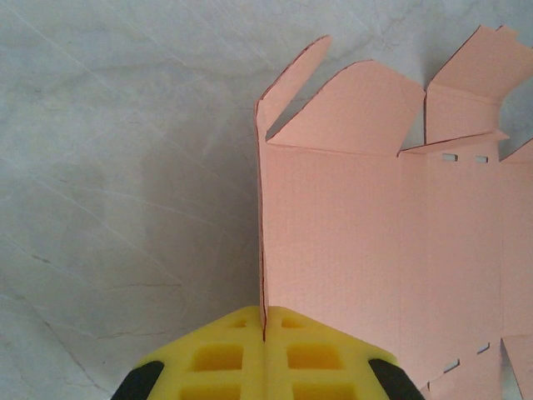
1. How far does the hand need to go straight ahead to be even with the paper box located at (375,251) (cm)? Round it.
7 cm
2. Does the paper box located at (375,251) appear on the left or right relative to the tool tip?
right
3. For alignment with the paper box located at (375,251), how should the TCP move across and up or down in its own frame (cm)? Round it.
6 cm right; 3 cm down
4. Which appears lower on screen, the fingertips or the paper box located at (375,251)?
the fingertips
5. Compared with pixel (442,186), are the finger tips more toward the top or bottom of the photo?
bottom
